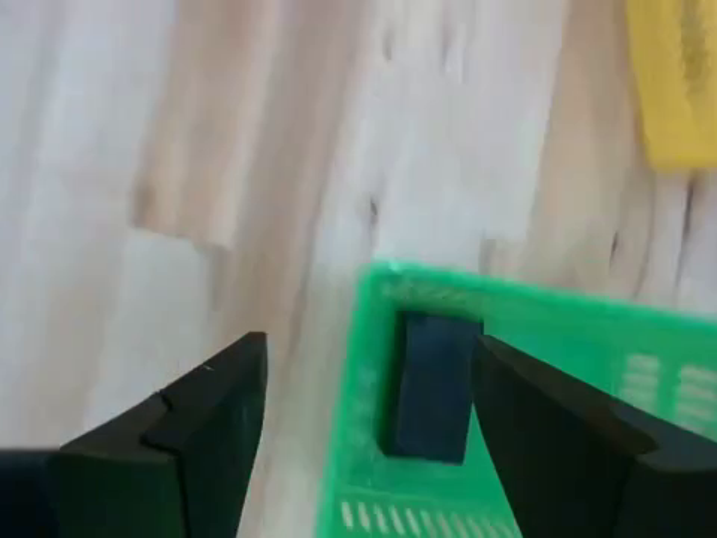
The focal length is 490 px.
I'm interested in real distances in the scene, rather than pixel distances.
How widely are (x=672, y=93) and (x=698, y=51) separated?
0.021m

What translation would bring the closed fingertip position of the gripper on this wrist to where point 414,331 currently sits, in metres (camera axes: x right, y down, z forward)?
(0.020, 0.007, 0.095)

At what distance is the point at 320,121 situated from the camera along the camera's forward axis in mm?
214

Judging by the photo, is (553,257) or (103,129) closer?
(103,129)

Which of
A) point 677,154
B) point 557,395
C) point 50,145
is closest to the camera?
point 557,395

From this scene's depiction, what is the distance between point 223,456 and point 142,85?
17.9 centimetres

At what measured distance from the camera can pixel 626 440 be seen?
0.064m

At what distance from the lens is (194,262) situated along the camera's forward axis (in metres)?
0.203

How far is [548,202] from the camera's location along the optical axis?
0.235 metres

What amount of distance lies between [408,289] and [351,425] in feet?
0.225

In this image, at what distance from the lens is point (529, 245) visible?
0.762 feet

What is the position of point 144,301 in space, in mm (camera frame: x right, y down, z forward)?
(-91, 14, 198)

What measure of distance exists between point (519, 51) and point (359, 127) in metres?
0.086

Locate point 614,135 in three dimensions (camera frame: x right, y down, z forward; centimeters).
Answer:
(12.2, -6.4, 24.2)

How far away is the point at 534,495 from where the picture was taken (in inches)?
3.20

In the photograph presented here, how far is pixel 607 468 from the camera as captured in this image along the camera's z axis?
0.064 meters

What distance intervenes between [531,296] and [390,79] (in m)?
0.116

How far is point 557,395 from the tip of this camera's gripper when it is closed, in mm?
43

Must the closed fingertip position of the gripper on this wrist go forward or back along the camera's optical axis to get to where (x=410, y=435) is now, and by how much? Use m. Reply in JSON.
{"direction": "forward", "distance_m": 0.094}

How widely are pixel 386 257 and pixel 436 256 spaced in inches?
0.93

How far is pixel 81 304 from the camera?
19.3cm

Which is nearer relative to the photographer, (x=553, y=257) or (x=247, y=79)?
(x=247, y=79)

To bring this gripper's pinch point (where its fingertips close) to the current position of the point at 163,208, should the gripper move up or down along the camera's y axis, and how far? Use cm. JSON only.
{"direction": "up", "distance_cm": 4.5}

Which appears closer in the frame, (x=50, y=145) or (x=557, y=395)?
(x=557, y=395)

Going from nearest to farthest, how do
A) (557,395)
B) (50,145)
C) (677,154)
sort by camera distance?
(557,395), (50,145), (677,154)

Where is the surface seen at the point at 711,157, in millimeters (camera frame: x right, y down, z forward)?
(139, -44, 202)

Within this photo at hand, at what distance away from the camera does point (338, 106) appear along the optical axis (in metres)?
0.216
